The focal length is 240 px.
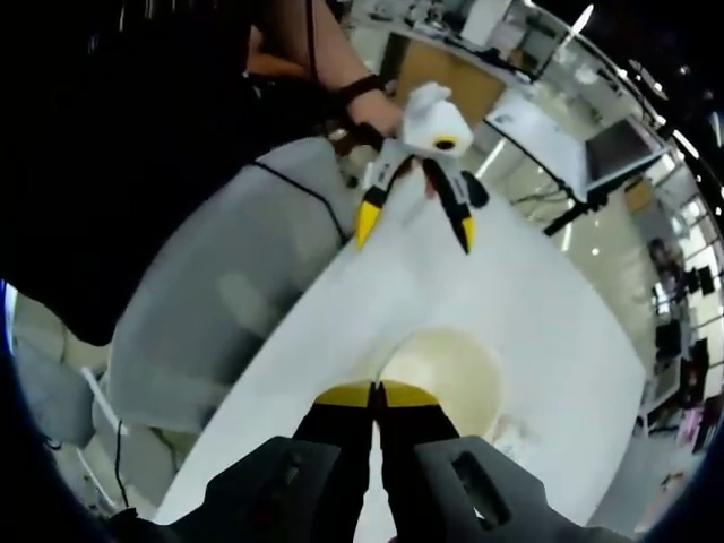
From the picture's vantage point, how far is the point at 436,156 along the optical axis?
0.261 metres

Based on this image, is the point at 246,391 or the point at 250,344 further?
the point at 250,344

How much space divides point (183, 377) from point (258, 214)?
24.8 centimetres

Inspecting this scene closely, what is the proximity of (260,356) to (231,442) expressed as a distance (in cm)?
14.9

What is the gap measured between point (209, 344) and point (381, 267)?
28.0cm

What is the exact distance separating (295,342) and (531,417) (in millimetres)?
438

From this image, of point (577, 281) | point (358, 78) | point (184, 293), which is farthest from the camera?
point (577, 281)

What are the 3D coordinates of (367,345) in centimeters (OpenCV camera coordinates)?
(-0.9, 9.7, 32.5)

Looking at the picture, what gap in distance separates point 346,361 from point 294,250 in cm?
16.9

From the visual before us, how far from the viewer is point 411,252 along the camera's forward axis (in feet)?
1.265

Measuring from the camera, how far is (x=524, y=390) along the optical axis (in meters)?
0.336

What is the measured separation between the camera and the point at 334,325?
0.327m

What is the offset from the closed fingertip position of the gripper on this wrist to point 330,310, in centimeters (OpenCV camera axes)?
(-7.1, -0.6, 20.6)

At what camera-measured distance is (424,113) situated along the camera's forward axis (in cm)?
19.7

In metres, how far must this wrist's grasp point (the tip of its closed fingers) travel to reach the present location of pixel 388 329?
0.212

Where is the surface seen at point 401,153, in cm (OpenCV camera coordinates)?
(3.2, -14.2, 25.3)

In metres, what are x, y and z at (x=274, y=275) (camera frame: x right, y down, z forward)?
(-0.137, 0.000, 0.314)

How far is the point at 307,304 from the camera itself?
1.083ft

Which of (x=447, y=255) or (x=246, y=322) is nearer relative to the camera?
(x=246, y=322)

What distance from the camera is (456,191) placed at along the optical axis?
290 millimetres

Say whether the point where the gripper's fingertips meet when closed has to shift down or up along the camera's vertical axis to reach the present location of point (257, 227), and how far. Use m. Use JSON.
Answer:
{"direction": "up", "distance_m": 0.111}

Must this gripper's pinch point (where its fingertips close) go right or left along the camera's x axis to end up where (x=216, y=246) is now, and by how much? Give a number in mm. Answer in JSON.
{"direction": "left", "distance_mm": 181}

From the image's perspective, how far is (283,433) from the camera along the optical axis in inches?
10.32

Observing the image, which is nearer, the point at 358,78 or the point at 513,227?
the point at 358,78

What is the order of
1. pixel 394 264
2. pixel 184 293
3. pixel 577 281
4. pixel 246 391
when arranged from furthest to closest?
pixel 577 281 > pixel 394 264 > pixel 246 391 > pixel 184 293

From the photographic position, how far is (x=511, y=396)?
33.0 cm

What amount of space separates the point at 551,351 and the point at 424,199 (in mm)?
400
